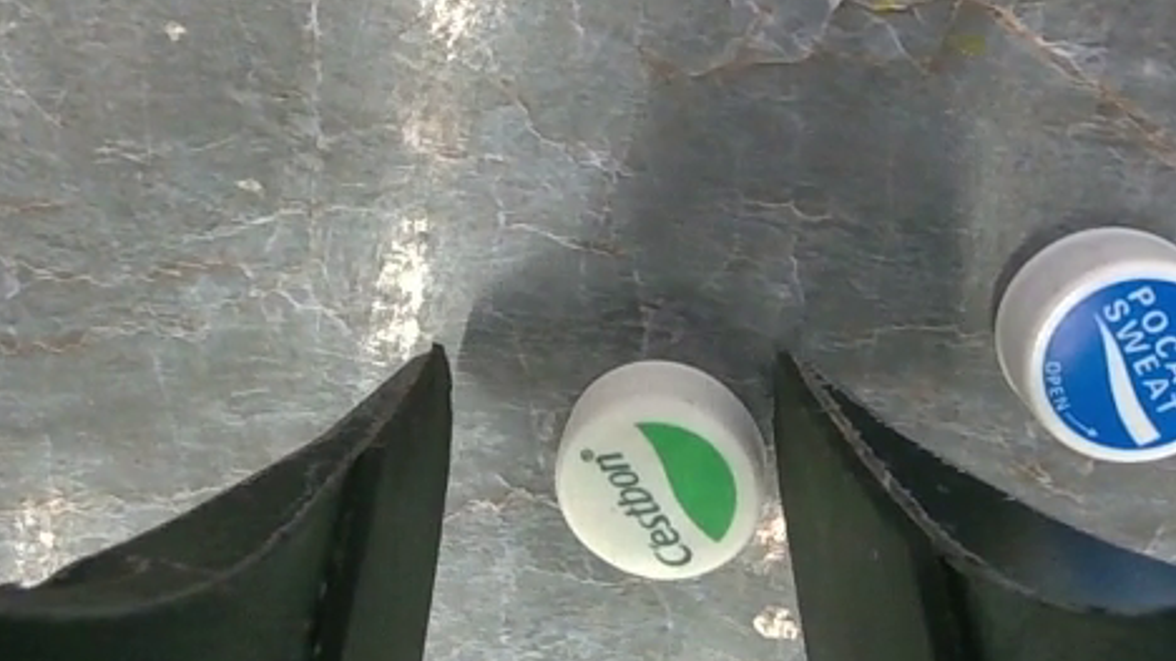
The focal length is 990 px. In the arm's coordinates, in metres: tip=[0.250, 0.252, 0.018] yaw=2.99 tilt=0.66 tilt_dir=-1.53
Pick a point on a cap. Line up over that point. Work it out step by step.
Cap: at (1121, 343)
Spot straight below the gripper: (615, 380)
Error right in the image ≈ 0.069 m
Error up in the image ≈ 0.012 m
Image right, in the arm's axes = (cos(yaw), sin(yaw)) = (cos(2.99), sin(2.99)) = (-0.989, 0.151)
Image up, in the arm's axes = (-sin(yaw), cos(yaw)) = (-0.151, -0.989)
Move = error right * image right + error up * image up = 0.069 * (-0.989, 0.151) + 0.012 * (-0.151, -0.989) = (-0.070, -0.001) m
Target = tip + move = (0.250, 0.252) + (-0.070, -0.001) = (0.180, 0.251) m
Length of the move = sqrt((-0.070)^2 + (-0.001)^2) = 0.070 m
Already lined up (within 0.02 m)? 0.070 >= 0.02, so no
